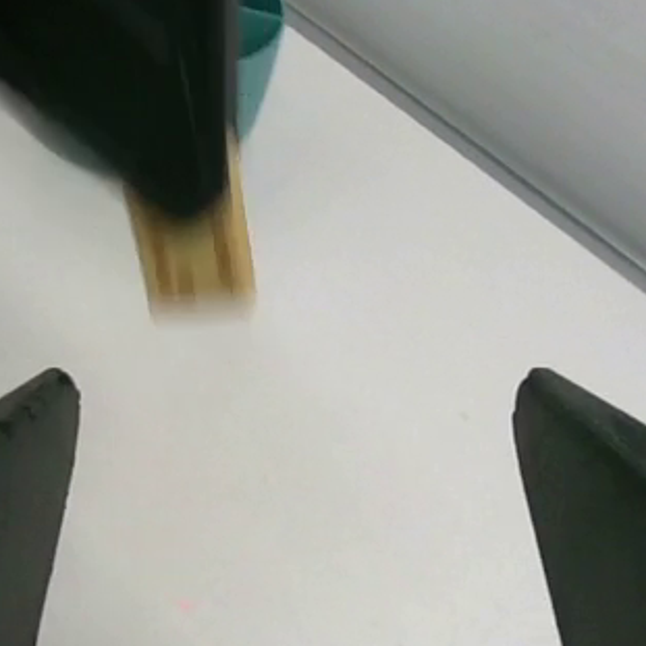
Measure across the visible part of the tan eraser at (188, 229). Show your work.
Real size ≈ 2.2 cm
Edges: (136, 236), (245, 222)
Size in the image = √((245 − 136)² + (236 − 222)²) = 110 px
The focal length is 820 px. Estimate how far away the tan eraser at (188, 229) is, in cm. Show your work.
Distance from the camera = focal length × real size ÷ size in the image = 820 × 2.2 ÷ 110 = 16.4 cm
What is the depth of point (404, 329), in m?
0.479
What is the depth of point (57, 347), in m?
0.414
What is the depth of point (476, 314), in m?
0.501
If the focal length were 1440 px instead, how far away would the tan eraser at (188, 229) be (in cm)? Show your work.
Distance from the camera = focal length × real size ÷ size in the image = 1440 × 2.2 ÷ 110 = 28.8 cm
